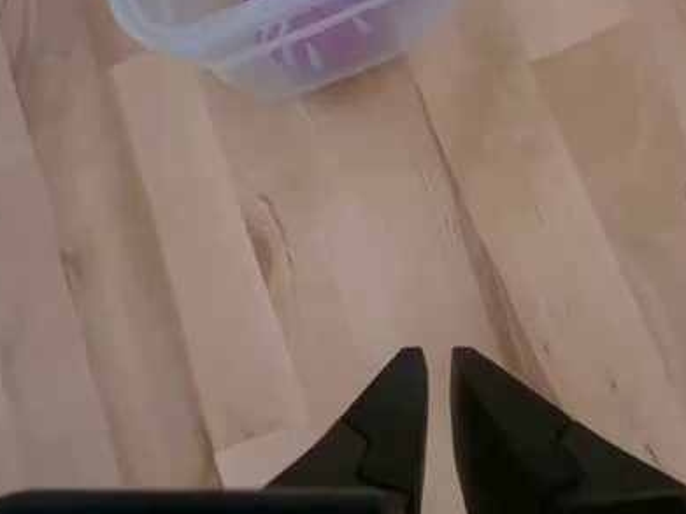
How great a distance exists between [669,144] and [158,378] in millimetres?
239

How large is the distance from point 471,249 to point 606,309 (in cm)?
5.8

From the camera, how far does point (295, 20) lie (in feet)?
0.613

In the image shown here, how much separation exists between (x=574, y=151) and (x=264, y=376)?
16.1 cm

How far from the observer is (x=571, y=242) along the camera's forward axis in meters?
0.223

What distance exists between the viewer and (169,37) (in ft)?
0.599

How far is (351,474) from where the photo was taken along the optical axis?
6.0cm

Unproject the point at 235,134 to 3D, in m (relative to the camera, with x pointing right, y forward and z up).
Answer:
(-0.048, 0.269, 0.056)

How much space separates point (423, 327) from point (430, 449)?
0.050 metres

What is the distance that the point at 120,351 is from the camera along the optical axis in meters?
0.269

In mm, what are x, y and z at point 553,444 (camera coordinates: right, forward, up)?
(25, 66, -23)

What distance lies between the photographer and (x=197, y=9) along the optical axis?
0.282 m

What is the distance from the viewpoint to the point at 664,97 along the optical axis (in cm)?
22.2

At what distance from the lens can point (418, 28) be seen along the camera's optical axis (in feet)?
0.771

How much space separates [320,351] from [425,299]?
50mm

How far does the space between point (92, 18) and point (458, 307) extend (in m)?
0.231

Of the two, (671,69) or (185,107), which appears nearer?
(671,69)

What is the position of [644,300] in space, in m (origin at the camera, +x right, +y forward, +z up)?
(0.118, 0.213, -0.017)

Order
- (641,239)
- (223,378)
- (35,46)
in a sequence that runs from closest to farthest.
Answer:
(641,239) → (223,378) → (35,46)

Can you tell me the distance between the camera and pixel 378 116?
25.2 cm

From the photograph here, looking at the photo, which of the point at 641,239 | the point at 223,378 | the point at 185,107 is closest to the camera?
the point at 641,239

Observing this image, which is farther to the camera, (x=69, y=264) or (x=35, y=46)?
(x=35, y=46)
